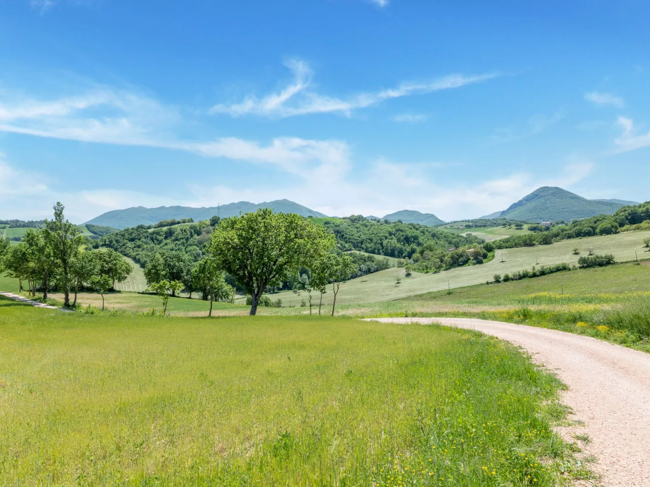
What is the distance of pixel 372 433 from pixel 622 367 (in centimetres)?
1261

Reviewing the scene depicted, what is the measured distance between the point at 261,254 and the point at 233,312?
25.0 metres

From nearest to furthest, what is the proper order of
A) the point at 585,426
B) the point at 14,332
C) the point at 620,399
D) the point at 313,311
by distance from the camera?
the point at 585,426
the point at 620,399
the point at 14,332
the point at 313,311

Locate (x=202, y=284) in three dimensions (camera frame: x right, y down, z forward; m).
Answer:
(-20.87, 7.05, 51.64)

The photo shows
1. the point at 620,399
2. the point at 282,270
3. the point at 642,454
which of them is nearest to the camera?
the point at 642,454

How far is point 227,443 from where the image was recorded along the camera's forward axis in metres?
7.23

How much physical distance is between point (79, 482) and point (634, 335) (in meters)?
26.1

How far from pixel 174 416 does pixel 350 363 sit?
27.7 ft

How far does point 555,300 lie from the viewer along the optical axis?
45.3m

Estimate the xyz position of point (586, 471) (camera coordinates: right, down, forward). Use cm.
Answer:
(506, 443, 611)

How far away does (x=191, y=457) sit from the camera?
6.44m

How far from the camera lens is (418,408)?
8.63 meters

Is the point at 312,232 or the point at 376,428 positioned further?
the point at 312,232

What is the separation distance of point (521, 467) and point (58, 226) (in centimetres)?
6654

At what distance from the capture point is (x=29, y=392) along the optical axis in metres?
11.2

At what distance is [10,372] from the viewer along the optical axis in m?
14.2

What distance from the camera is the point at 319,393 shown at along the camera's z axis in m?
10.6

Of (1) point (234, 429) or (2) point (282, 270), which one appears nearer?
(1) point (234, 429)

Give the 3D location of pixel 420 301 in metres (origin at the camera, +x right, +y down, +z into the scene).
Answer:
(22.70, 14.03, 74.65)

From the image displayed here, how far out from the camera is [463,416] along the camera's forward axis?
811cm

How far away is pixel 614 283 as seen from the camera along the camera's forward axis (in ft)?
235

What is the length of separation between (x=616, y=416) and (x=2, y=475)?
47.2ft

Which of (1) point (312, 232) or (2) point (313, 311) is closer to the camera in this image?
(1) point (312, 232)
